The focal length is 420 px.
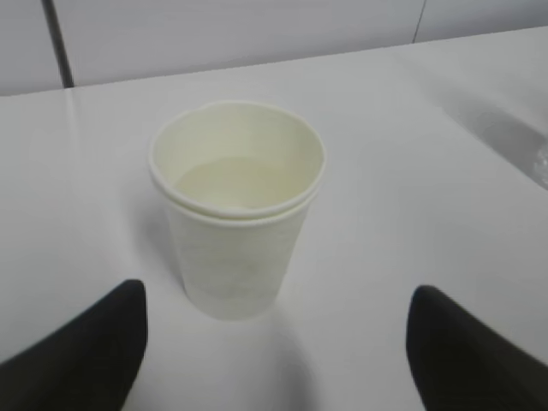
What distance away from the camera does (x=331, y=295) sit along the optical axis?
0.216 metres

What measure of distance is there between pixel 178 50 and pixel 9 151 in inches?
6.73

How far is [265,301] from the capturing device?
199mm

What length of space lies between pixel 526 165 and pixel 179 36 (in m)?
0.306

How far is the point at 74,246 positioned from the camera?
0.742 feet

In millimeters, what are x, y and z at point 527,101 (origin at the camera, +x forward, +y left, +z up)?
(409, -244, 87)

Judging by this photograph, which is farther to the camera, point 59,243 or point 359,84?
point 359,84

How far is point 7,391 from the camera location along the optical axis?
68mm

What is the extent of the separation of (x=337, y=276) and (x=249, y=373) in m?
0.071

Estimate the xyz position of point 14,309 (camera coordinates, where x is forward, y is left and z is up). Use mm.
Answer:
(194, 119, -54)

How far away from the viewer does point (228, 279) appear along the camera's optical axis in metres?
0.168

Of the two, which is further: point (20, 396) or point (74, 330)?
point (74, 330)

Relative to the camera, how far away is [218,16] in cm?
38.4

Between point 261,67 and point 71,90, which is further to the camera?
point 261,67

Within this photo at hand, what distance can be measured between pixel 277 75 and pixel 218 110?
0.785 ft

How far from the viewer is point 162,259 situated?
22.4cm

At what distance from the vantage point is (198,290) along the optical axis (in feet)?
0.610

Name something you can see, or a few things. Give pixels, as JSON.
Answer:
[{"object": "cup", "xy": [238, 211]}]
